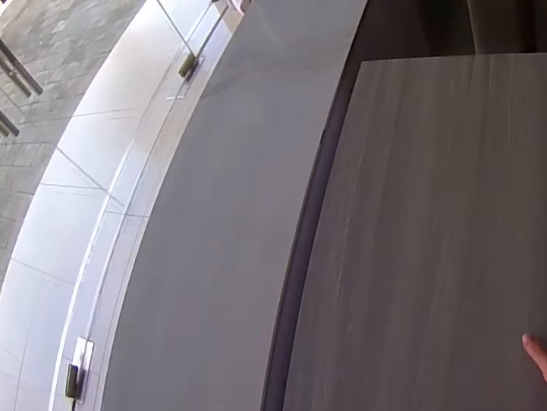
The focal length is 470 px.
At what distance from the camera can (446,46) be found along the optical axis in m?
1.45

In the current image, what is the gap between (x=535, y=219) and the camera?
23.47 inches

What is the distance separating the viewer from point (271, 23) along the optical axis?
2.43 metres

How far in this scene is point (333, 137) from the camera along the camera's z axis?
86.8 cm

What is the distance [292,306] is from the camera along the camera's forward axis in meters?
0.74

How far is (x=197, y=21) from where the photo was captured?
7.820ft
